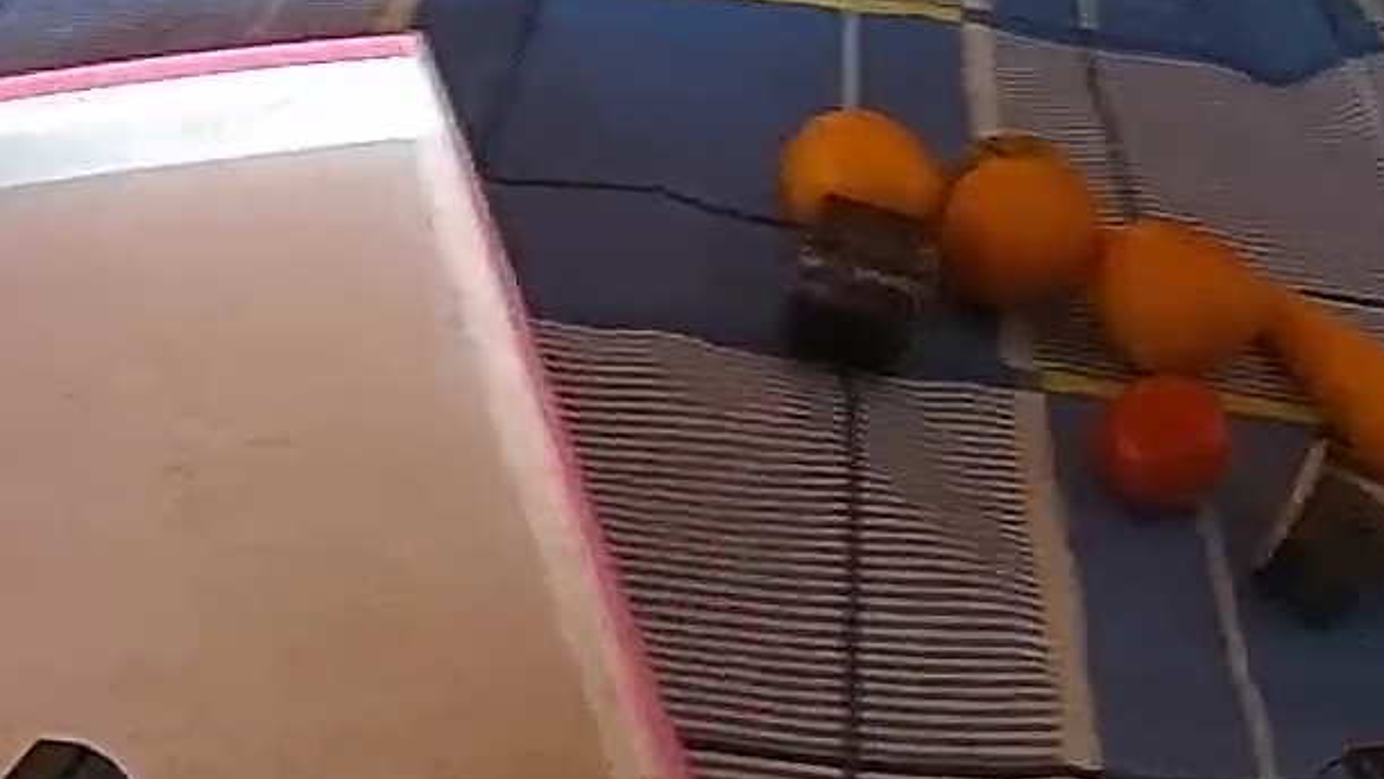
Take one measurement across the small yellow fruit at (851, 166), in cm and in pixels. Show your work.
Actual size ≈ 3.6 cm
Opposite edges: (781, 169), (933, 163)
Size in pixels = √((933 - 781)² + (169 - 163)²) = 152 px
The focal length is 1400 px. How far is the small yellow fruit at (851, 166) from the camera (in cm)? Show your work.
Distance = focal length · actual size / size in pixels = 1400 · 3.6 / 152 = 33.2 cm
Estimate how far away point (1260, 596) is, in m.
0.272
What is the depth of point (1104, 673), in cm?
25.3
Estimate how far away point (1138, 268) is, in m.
0.308
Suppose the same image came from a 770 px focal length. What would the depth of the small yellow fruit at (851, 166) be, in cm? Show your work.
Distance = focal length · actual size / size in pixels = 770 · 3.6 / 152 = 18.2 cm
